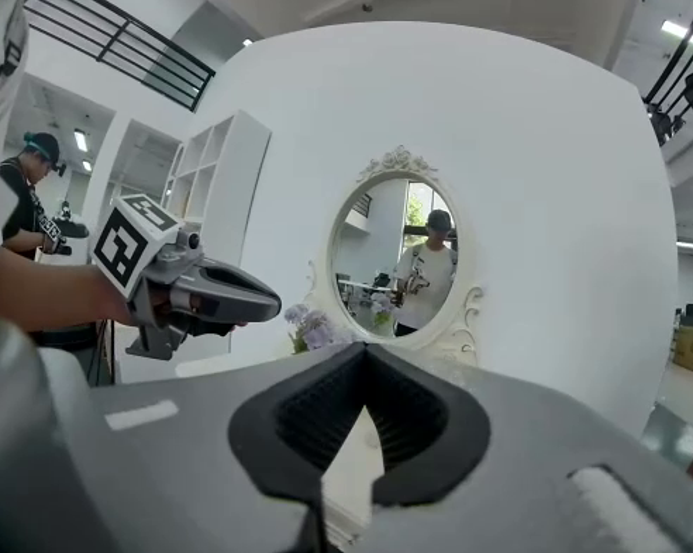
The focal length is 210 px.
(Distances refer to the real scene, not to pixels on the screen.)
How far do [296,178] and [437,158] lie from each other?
2.097 ft

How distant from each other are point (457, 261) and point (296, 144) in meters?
0.93

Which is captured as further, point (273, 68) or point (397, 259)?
point (273, 68)

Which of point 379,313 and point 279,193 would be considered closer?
point 379,313

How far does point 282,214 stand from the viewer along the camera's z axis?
3.157 ft

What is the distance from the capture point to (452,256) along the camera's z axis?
0.60m

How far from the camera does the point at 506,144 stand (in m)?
0.48

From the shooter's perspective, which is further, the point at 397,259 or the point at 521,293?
the point at 397,259

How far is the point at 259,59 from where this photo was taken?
52.17 inches

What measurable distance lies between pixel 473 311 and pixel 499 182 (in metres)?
0.40

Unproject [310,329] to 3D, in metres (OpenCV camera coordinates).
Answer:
(-0.088, 0.131, 0.521)

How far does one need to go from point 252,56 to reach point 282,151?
1.75 meters

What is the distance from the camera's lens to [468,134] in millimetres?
539

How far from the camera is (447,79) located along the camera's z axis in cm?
55.7

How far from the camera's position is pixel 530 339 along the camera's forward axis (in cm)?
47.5

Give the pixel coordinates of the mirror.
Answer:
(402, 261)

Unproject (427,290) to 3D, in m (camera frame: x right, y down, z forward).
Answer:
(0.256, 0.049, 0.651)

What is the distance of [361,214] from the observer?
2.529ft
